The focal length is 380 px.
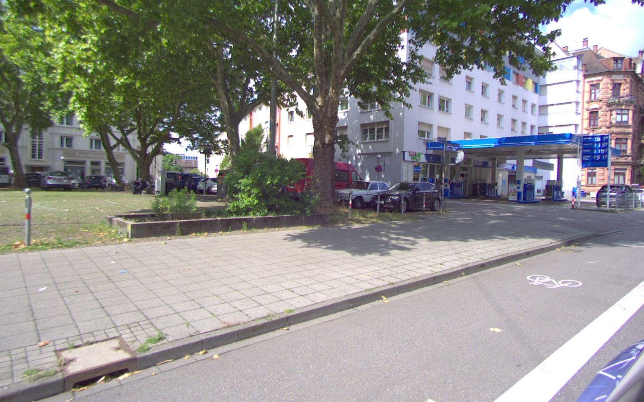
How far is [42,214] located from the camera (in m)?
10.8

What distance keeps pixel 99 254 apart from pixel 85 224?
305 centimetres

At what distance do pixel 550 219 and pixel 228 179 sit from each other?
44.7 feet

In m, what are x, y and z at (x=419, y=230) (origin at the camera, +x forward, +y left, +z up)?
(10.96, -2.79, -0.82)

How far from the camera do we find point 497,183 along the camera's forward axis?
1671 inches

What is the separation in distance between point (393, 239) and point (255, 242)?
3430 mm

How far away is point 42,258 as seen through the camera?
5895mm

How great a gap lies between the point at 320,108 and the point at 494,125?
3441 centimetres

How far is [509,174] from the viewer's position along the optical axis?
46490mm

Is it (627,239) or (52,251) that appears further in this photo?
(627,239)

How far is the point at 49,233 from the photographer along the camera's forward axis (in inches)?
302

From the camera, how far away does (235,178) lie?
10686 millimetres

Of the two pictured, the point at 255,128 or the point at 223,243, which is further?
the point at 255,128

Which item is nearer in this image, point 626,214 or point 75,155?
point 626,214

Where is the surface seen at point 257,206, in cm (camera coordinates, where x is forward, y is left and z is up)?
(1032, 177, -15)

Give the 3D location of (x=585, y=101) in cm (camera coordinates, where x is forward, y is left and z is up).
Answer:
(4975, -3428, 1252)

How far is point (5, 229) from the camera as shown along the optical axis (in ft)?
25.5

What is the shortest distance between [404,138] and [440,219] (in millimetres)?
18439

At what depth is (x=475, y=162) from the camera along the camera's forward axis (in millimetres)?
40246

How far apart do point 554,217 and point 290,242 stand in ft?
47.0

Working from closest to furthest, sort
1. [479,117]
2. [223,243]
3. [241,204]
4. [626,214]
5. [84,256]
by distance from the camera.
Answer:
[84,256] → [223,243] → [241,204] → [626,214] → [479,117]

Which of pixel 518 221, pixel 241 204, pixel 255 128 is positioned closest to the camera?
pixel 241 204

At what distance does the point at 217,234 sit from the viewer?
883cm
